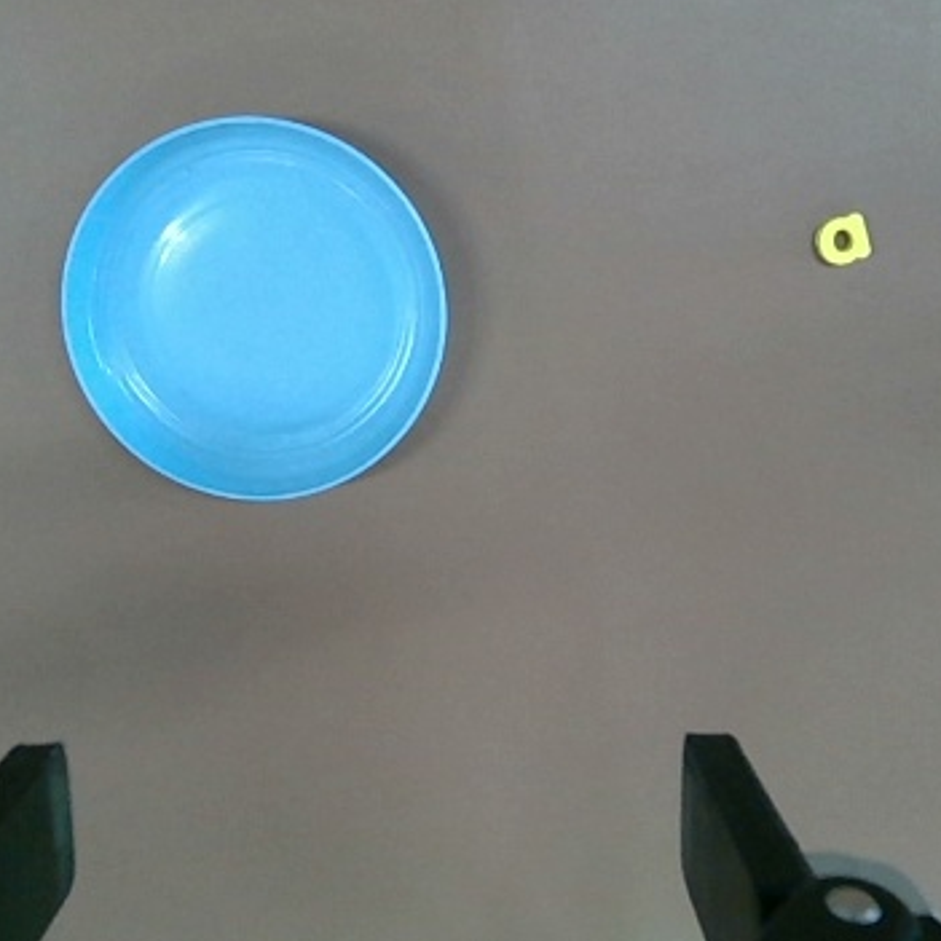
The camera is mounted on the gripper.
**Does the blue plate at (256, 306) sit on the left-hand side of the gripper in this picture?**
yes

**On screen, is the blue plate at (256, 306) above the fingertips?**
yes

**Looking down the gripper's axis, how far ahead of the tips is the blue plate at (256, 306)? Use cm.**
38.9 centimeters

